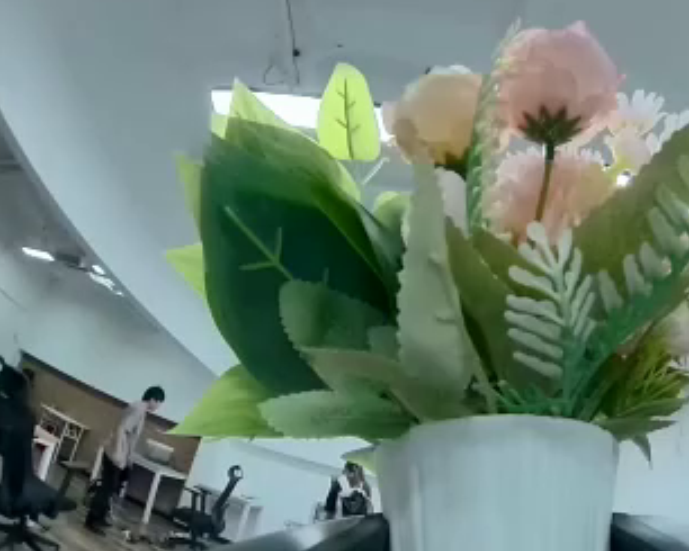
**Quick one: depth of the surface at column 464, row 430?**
6.1 centimetres

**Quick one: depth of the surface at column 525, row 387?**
7.0 centimetres

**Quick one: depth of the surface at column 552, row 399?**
6.7 centimetres

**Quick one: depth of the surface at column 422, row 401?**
7.8 centimetres

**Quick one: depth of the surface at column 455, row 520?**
5.4 centimetres

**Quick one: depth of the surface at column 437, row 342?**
7.4 centimetres

